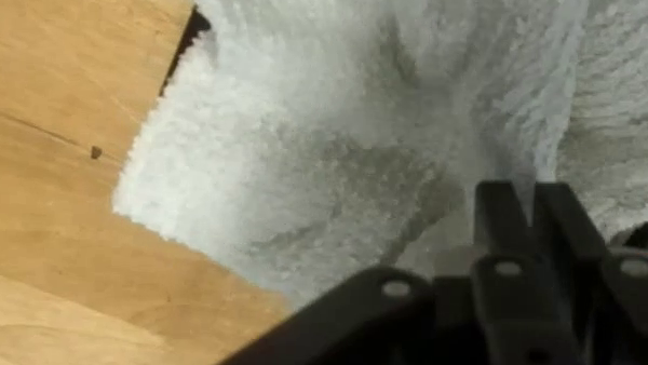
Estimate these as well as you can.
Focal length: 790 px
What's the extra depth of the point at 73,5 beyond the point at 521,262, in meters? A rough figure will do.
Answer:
0.20
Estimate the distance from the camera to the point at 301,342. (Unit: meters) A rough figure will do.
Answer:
0.10
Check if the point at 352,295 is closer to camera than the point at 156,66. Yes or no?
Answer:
yes
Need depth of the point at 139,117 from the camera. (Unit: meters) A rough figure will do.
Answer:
0.34
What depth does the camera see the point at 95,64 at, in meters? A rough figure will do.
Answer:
0.34
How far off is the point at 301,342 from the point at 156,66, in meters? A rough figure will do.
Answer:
0.25
